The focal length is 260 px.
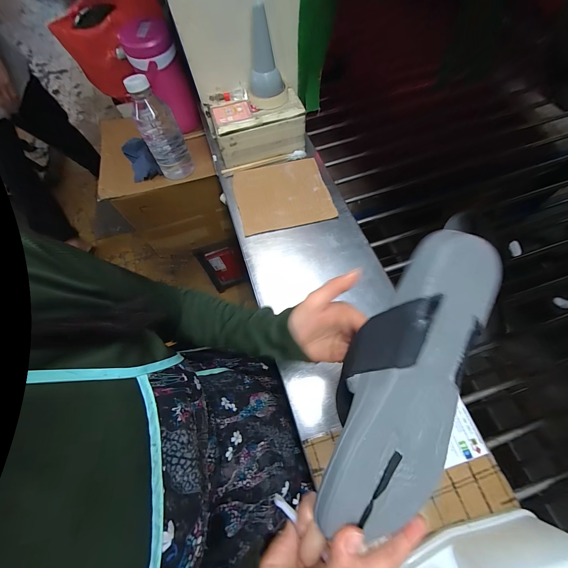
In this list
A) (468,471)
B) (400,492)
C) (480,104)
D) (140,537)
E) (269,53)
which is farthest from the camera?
(480,104)

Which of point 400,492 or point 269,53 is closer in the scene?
point 400,492

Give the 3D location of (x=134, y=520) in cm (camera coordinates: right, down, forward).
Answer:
(-10.0, 15.7, 17.5)

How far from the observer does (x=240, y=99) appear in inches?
22.43

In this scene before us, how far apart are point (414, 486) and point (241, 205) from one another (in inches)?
20.11

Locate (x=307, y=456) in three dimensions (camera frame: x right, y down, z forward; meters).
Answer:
(0.032, 0.236, 0.361)

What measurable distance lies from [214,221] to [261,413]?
2.142ft

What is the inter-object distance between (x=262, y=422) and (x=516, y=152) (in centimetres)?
83.3

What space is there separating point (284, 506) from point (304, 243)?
0.390 metres

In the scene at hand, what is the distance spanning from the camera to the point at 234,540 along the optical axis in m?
0.341

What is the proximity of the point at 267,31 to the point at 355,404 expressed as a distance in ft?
2.340

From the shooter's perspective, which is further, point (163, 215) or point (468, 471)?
point (163, 215)

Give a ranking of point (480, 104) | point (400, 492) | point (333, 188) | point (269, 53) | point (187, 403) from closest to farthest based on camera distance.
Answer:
point (400, 492) → point (187, 403) → point (333, 188) → point (269, 53) → point (480, 104)

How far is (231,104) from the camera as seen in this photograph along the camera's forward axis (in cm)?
57.2

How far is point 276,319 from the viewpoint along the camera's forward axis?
29.5 centimetres

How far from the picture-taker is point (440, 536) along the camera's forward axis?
30.9 cm

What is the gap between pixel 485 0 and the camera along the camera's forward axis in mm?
604

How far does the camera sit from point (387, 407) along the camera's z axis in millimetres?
194

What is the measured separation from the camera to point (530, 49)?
0.733m

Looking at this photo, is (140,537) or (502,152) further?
(502,152)

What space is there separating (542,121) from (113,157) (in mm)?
1170

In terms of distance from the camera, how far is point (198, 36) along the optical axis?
0.615 m

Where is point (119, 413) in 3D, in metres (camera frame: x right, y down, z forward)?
(-0.120, 0.094, 0.192)
